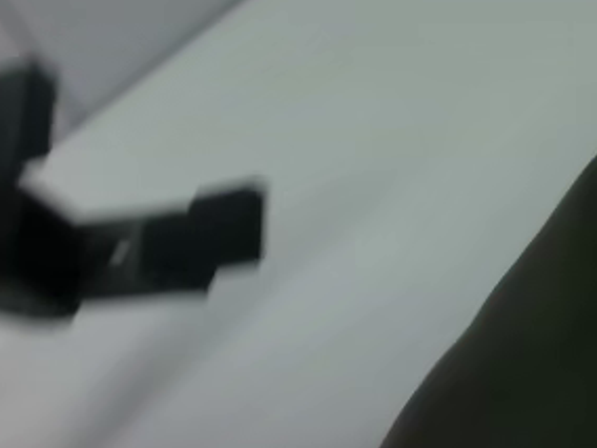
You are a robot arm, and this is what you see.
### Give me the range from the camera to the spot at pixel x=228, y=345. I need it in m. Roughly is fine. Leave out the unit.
0.53

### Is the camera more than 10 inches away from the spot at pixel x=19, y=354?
yep

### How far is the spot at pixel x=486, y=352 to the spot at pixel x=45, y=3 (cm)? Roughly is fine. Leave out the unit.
50

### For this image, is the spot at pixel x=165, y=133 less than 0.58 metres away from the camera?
nope

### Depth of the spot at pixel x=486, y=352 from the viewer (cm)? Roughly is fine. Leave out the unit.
42

